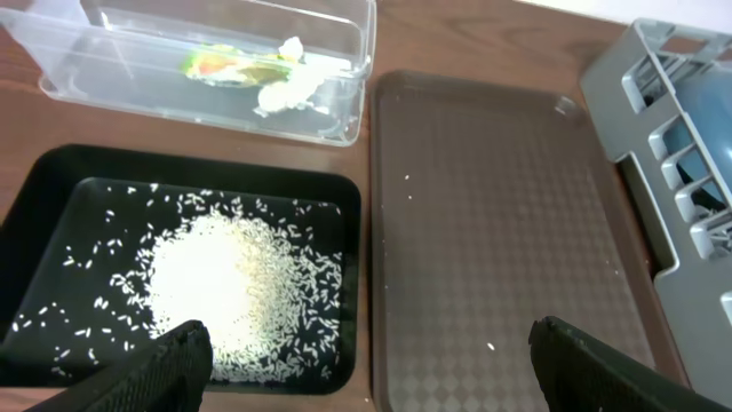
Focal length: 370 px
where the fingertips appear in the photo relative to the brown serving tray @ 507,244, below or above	below
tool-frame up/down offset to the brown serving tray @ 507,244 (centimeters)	down 14
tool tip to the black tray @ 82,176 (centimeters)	36
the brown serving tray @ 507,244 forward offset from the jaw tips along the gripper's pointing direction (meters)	0.26
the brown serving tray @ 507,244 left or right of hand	right
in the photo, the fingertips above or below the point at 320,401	above
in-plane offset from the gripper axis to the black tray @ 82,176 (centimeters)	left 26, down 5
